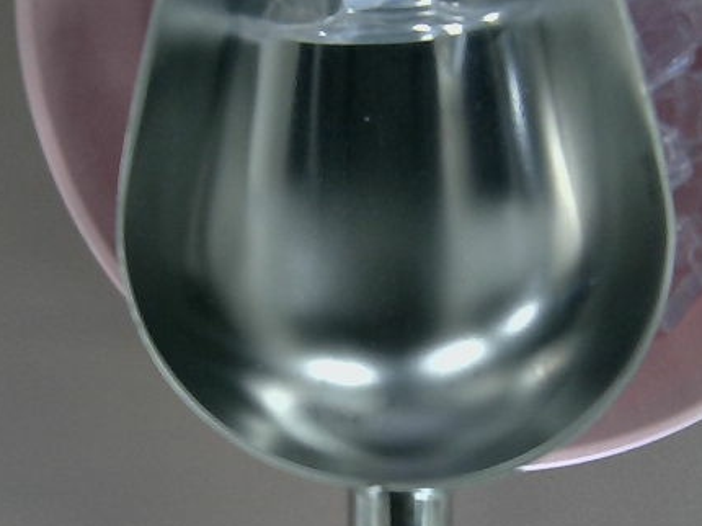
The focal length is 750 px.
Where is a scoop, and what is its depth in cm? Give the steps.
Pixel: (395, 265)
Edge pixels: (159, 364), (632, 364)
Span in the image = 632 - 159 = 473 px
Actual span ≈ 8.2 cm
Depth = focal length · actual span / span in the image = 750 · 8.2 / 473 = 13.0 cm
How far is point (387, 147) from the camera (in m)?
0.148
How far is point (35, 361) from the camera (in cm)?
25.8
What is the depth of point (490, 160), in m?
0.146
